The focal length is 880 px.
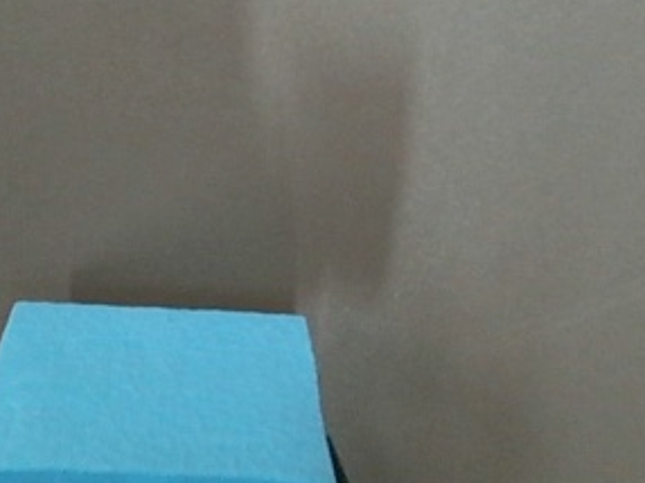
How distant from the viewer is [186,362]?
0.508 feet

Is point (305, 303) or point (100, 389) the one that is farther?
point (305, 303)

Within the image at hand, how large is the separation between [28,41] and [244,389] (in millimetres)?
79

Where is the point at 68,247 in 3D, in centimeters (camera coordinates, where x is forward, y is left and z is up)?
(17.7, 5.3, -0.1)

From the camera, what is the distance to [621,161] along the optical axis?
18.3 centimetres

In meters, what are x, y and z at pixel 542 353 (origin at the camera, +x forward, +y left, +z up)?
(0.195, -0.046, -0.023)

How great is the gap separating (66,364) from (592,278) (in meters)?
0.109

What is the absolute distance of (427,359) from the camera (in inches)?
7.62

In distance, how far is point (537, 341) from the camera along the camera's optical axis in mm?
194

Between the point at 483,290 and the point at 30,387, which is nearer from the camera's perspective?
the point at 30,387

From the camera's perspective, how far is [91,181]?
0.569 feet

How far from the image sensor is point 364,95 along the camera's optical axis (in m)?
0.174

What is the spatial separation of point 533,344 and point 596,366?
15 mm

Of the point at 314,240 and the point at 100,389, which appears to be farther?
the point at 314,240

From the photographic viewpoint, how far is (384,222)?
0.599 ft

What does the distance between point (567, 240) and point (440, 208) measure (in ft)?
0.089

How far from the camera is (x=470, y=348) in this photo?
19.3 centimetres
